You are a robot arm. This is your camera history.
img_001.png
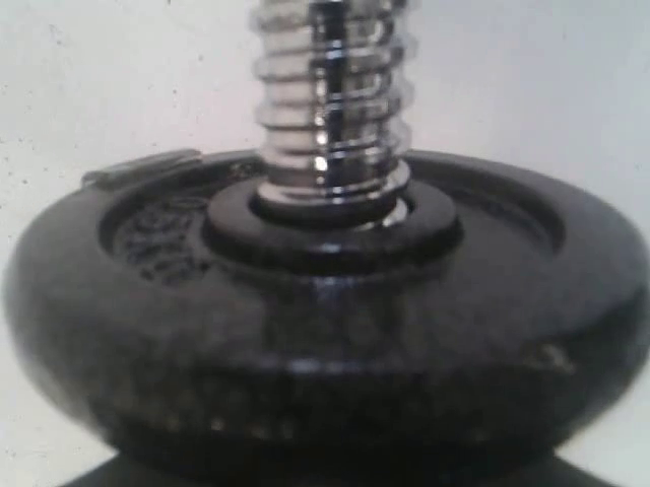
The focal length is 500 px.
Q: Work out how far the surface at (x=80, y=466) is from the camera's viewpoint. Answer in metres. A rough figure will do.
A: Looking through the camera, the surface at (x=80, y=466) is about 0.18 meters away.
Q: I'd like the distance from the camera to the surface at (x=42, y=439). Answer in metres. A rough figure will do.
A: In this image, the depth of the surface at (x=42, y=439) is roughly 0.18 meters.
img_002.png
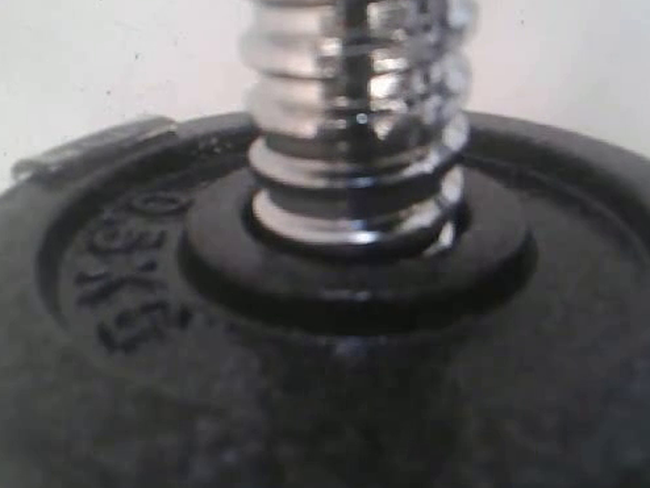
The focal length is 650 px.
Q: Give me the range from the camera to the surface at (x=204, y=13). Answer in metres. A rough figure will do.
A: The image puts the surface at (x=204, y=13) at a depth of 0.19 meters.
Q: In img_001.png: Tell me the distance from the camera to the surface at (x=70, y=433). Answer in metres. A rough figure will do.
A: The distance from the camera to the surface at (x=70, y=433) is 0.18 meters.
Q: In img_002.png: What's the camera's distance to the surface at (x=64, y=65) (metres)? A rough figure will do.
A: The camera's distance to the surface at (x=64, y=65) comes out to 0.19 meters.
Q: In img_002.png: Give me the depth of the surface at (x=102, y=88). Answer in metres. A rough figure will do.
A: The camera depth at the surface at (x=102, y=88) is 0.19 meters.
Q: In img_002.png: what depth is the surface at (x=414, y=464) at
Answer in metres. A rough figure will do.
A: The surface at (x=414, y=464) sits 0.07 meters from the camera.
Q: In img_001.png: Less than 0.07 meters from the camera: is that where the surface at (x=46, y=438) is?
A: nope
